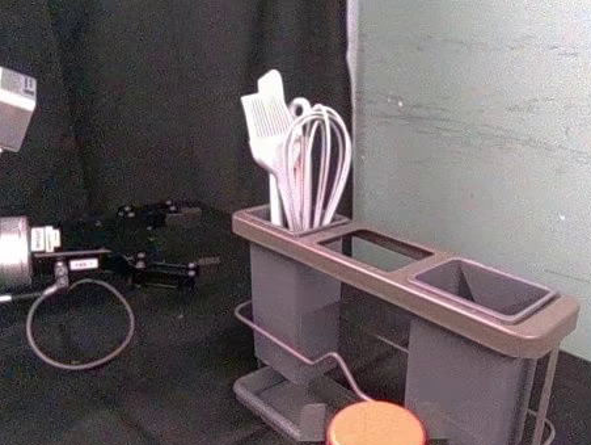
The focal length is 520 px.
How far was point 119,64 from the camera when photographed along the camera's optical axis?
0.811 m

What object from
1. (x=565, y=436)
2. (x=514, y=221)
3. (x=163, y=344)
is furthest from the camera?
(x=514, y=221)

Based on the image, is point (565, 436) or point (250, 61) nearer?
point (565, 436)

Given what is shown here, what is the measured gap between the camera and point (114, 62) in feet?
2.645

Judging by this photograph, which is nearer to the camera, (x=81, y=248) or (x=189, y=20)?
(x=81, y=248)

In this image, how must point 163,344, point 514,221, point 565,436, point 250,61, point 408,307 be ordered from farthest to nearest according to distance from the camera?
point 250,61
point 514,221
point 163,344
point 565,436
point 408,307

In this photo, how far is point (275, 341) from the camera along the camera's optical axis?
1.216 ft

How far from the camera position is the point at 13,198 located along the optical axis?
0.788 m

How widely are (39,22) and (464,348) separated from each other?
2.412 ft

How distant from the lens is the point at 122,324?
543 millimetres

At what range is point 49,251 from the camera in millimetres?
432

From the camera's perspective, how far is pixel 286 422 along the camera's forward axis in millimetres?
390

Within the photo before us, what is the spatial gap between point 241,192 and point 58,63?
369 mm

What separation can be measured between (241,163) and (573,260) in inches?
23.14

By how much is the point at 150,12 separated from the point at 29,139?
260 millimetres

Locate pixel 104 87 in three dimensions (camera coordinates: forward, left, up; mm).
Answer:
(810, 290, 205)

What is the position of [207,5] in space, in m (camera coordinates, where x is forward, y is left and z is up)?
(0.841, 0.139, 0.346)

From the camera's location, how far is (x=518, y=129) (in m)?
0.772

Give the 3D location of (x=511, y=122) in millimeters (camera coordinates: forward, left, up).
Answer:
(778, -335, 155)

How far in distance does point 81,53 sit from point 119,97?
8.1cm

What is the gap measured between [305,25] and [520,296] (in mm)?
757

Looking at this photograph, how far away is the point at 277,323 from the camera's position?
381 millimetres

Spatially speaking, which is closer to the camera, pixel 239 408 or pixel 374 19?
pixel 239 408
